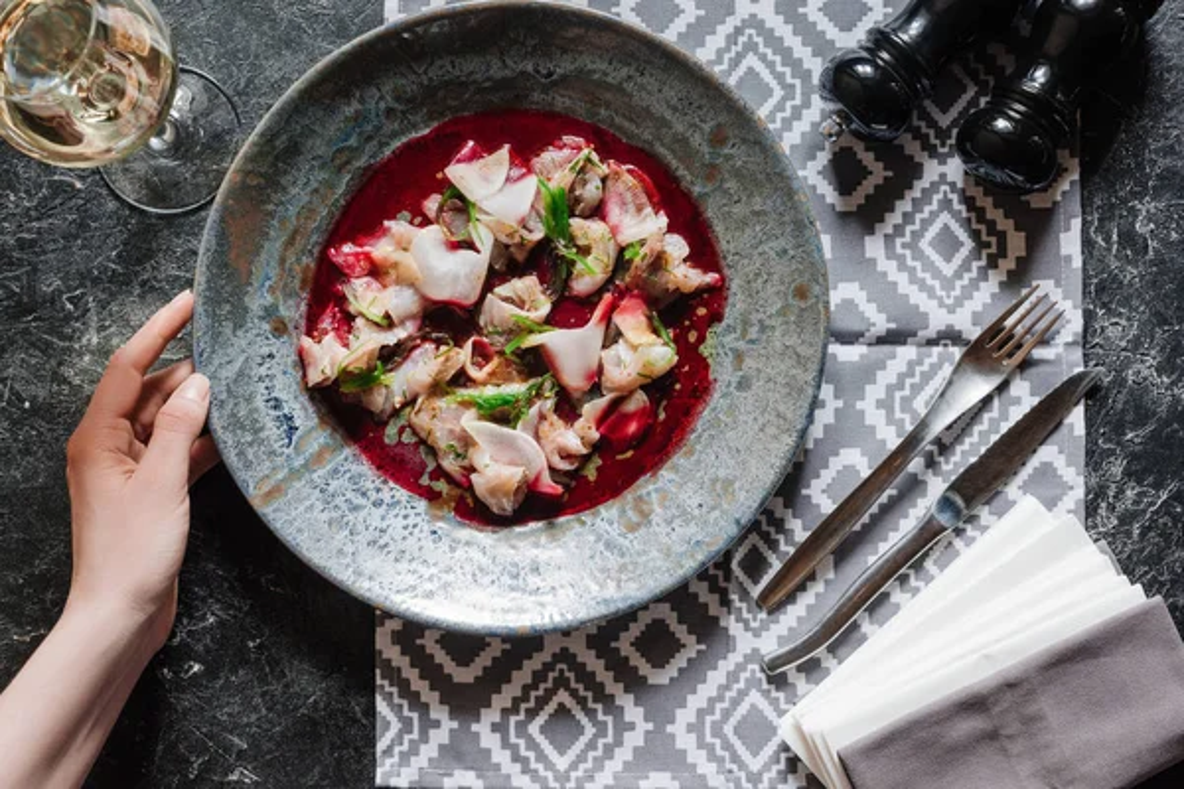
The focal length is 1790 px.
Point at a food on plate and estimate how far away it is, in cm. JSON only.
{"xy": [518, 314], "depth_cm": 84.2}
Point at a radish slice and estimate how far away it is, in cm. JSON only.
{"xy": [575, 350], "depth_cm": 84.4}
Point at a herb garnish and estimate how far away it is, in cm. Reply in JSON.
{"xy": [502, 399], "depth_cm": 84.5}
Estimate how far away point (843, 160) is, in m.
0.866
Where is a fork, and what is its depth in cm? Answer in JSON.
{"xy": [934, 421], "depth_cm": 85.2}
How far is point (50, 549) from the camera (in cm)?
88.3
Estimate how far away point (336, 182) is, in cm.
85.1
